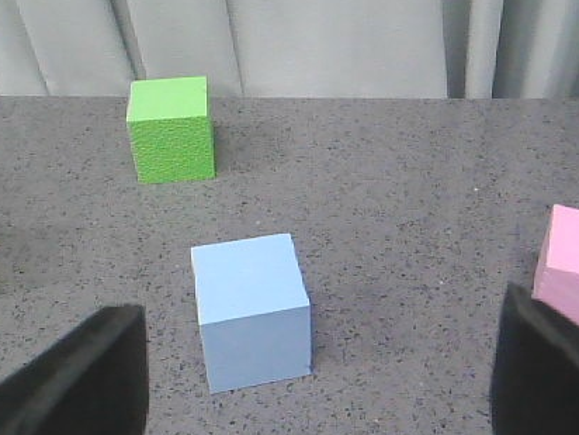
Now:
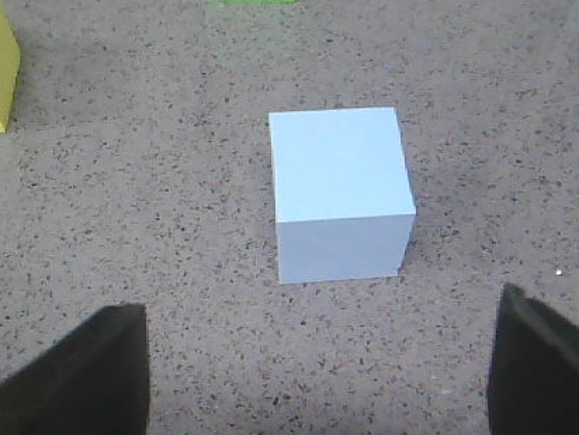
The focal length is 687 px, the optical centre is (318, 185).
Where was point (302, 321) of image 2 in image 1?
[231, 421]
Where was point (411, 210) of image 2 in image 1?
[306, 303]
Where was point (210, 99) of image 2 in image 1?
[146, 257]
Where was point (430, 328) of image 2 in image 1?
[340, 412]
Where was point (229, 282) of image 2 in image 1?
[167, 398]
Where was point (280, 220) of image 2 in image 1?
[201, 323]
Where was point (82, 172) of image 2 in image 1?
[36, 326]
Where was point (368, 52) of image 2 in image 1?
[276, 208]
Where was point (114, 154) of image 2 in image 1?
[65, 308]
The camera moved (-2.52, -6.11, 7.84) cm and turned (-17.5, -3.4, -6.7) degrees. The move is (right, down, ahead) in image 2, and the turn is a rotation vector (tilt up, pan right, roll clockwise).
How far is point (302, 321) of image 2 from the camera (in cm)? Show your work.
Same point in image 1: (231, 421)
Lens distortion: small
With the camera's turn undone = (231, 421) rotated by (17.5, 3.4, 6.7) degrees = (262, 194)
Disparity in y = 194 − 321 = -127 px
Pixels from centre = 194 − 185 = 9 px
Depth = (focal length × move down − pixels from centre × move ahead) ÷ disparity = (687 × (-6.11) − 9 × 7.84) ÷ (-127) = (-4197.57 − 70.56) ÷ (-127) = -4268.13 ÷ (-127) = 33.6 cm
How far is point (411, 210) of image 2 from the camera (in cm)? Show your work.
Same point in image 1: (306, 303)
Lens distortion: small
With the camera's turn undone = (306, 303) rotated by (17.5, 3.4, 6.7) degrees = (346, 92)
Disparity in y = 92 − 210 = -118 px
Pixels from centre = 92 − 185 = -93 px
Depth = (focal length × move down − pixels from centre × move ahead) ÷ disparity = (687 × (-6.11) − (-93) × 7.84) ÷ (-118) = (-4197.57 − (-729.12)) ÷ (-118) = -3468.45 ÷ (-118) = 29.4 cm
